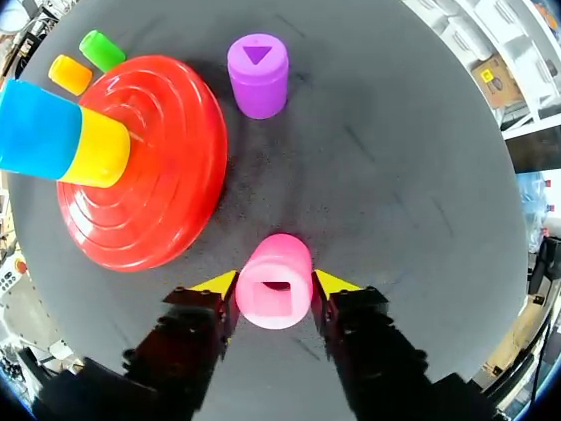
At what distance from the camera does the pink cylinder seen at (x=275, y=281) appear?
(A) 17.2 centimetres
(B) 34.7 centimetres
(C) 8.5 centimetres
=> (C)
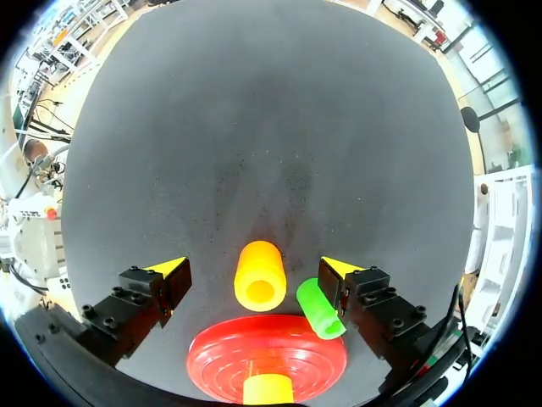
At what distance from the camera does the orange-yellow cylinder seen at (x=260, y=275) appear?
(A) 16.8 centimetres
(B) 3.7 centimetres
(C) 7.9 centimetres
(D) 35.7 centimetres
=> (C)
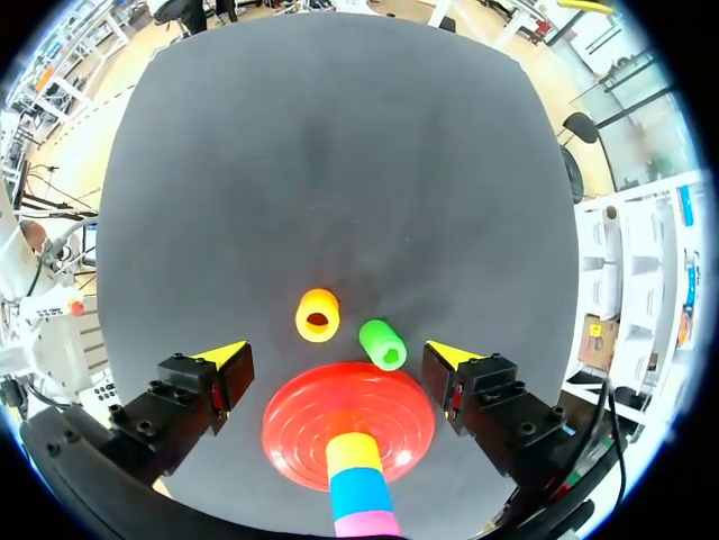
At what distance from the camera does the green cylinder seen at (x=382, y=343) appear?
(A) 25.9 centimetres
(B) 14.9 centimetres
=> (B)
